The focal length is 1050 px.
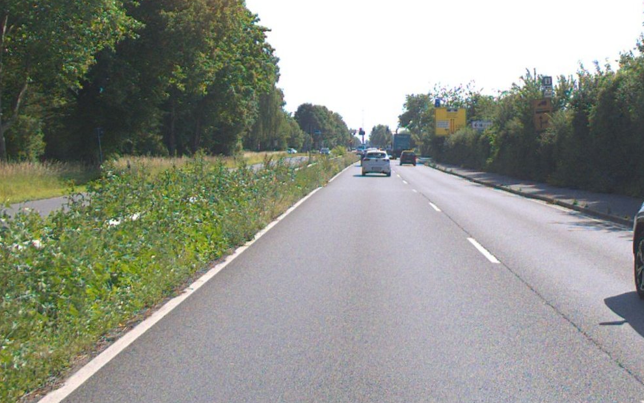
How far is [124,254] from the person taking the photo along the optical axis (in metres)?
9.83

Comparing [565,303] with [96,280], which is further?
[565,303]

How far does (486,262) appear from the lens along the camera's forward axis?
1430cm

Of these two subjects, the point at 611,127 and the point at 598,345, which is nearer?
the point at 598,345

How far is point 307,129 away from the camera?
54.3m

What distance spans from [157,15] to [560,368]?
51.5m

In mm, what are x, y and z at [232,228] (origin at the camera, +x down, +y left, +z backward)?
(399, 1376, -16424)

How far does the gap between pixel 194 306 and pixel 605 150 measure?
29.9m

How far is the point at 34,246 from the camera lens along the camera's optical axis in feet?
27.5

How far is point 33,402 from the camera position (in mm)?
6399

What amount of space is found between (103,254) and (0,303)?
210 centimetres

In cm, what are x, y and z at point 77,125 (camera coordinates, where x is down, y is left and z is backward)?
(-398, 1334, -5818)

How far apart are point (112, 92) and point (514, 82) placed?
24612mm

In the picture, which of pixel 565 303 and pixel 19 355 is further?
pixel 565 303

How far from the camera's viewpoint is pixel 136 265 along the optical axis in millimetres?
9861

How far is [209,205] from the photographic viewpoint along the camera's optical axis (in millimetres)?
15403

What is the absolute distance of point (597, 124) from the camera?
3656cm

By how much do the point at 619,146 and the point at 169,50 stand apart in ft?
91.7

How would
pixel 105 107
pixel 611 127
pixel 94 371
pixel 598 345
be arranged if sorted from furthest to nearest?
pixel 105 107 > pixel 611 127 > pixel 598 345 > pixel 94 371

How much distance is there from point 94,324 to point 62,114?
5649 centimetres

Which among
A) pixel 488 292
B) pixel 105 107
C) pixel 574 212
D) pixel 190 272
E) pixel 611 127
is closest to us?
pixel 488 292

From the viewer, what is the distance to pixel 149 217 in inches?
512

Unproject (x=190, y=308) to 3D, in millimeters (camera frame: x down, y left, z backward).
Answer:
(966, 1242, -10171)
